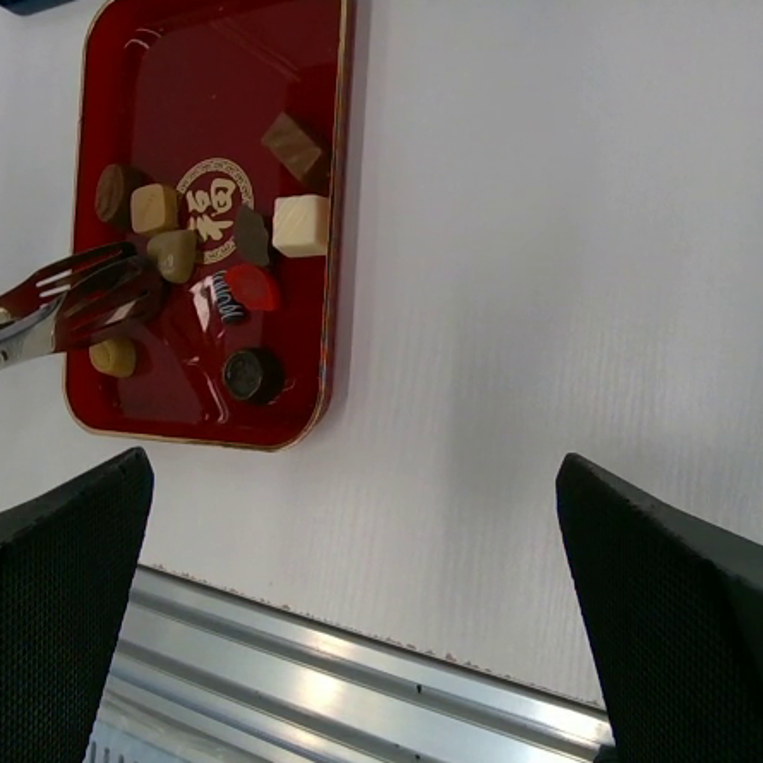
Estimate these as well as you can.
**Give me the side offset to the tan cube located at (x=153, y=204), measured from the fingertips.**
Should be 110 mm left.

**Where does the red tray located at (x=192, y=62) sit, left or right, with respect to the gripper?**
From what I can see, left.

**Is the red tray located at (x=192, y=62) still farther away than 100 mm along the line the tool tip is pointing? Return a boolean.**
true

